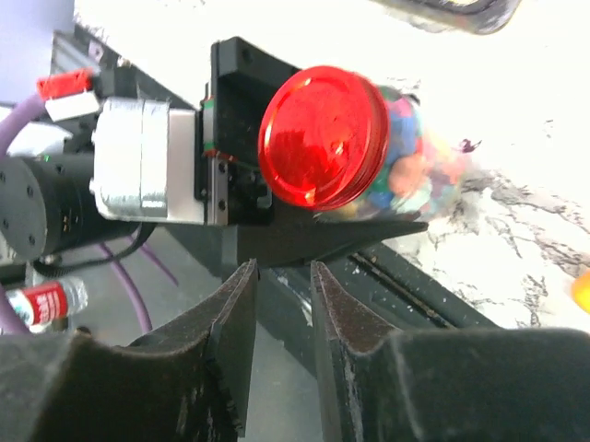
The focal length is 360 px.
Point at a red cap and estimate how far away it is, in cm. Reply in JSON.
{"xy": [324, 129], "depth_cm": 15.5}
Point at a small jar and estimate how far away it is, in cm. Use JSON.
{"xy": [348, 152], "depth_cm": 14.8}
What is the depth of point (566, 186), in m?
0.212
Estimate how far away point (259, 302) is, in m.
0.377
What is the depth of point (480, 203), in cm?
24.2
